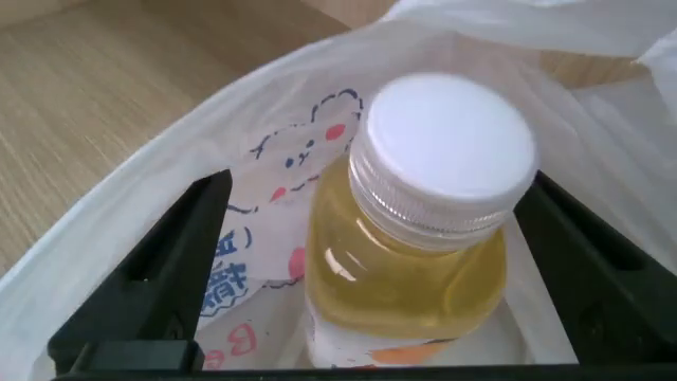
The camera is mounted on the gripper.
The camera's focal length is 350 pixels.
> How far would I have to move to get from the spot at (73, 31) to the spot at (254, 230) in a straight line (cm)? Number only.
37.4
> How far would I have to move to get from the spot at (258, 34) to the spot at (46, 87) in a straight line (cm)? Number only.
22.2
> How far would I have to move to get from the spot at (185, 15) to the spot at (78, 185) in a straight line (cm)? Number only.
26.2
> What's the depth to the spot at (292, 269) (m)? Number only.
0.219
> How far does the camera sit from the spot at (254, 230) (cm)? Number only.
20.7
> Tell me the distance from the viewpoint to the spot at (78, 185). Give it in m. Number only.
0.270
